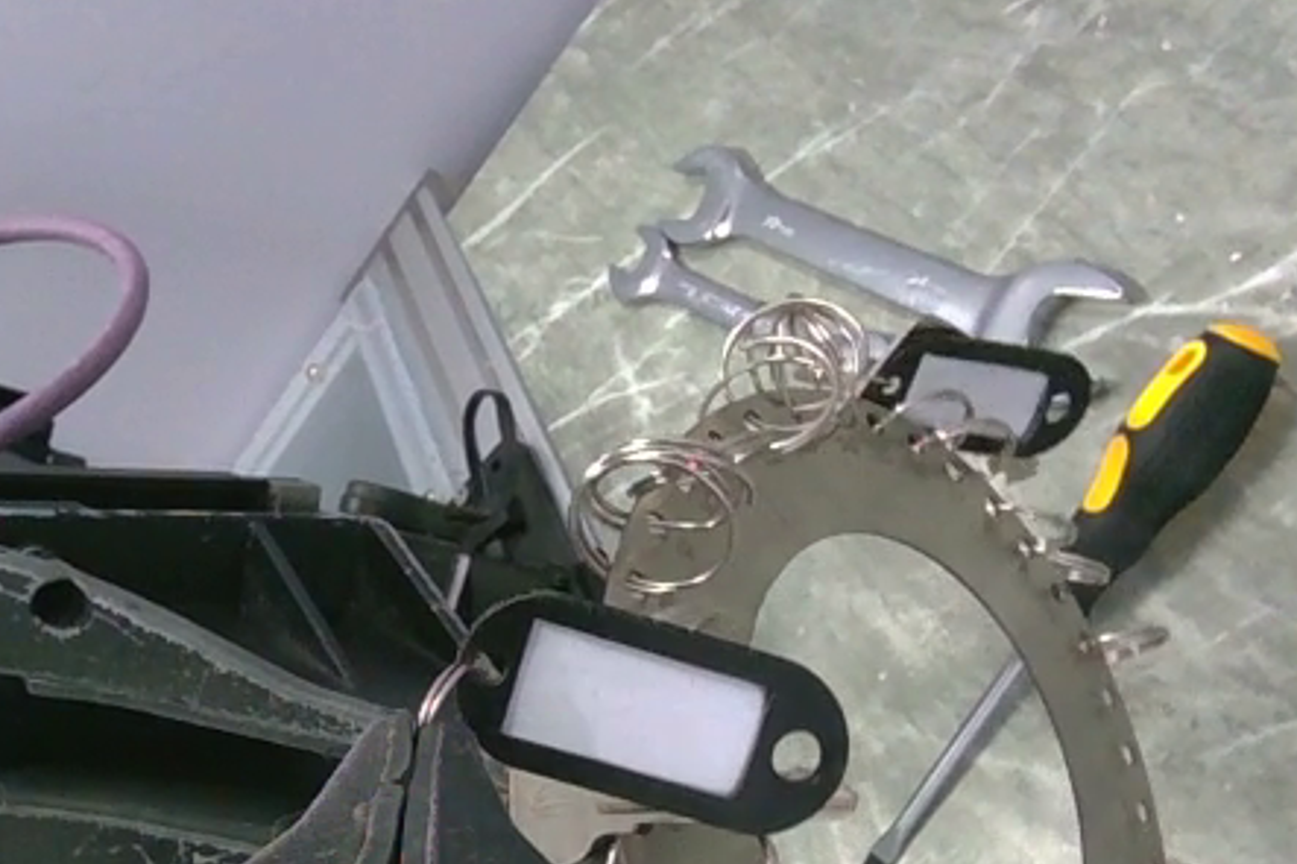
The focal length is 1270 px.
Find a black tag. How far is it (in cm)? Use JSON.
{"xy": [619, 704], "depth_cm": 18.5}
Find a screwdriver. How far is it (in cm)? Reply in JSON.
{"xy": [1195, 405], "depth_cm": 34.2}
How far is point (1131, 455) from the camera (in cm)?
35.3
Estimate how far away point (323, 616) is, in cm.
20.9
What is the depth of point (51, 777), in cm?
20.2
